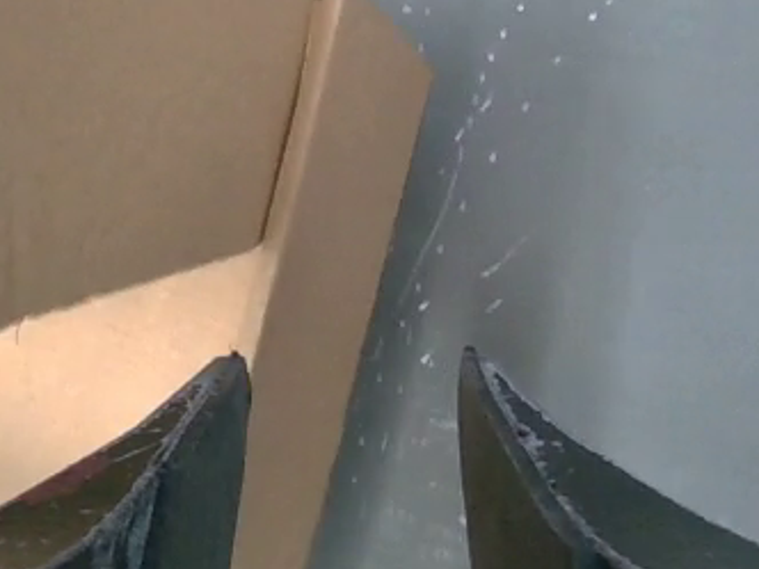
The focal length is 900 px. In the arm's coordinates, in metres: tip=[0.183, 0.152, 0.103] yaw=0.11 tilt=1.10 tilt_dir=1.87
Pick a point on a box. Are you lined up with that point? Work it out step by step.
Box: pixel (83, 142)
Going straight down, the gripper lands at: (474, 392)
Offset right in the picture: about -0.021 m
Offset up in the picture: about 0.027 m
Picture right, in the arm's axes = (cos(yaw), sin(yaw)) = (cos(0.11), sin(0.11)) = (0.994, 0.110)
Picture up, in the arm's axes = (-sin(yaw), cos(yaw)) = (-0.110, 0.994)
Move = offset right * picture right + offset up * picture up = -0.021 * (0.994, 0.110) + 0.027 * (-0.110, 0.994) = (-0.024, 0.025) m
Goal = tip + move = (0.183, 0.152) + (-0.024, 0.025) = (0.159, 0.177) m
Length of the move = sqrt((-0.024)^2 + 0.025^2) = 0.035 m
Lined up (within 0.02 m)? 0.035 >= 0.02, so no
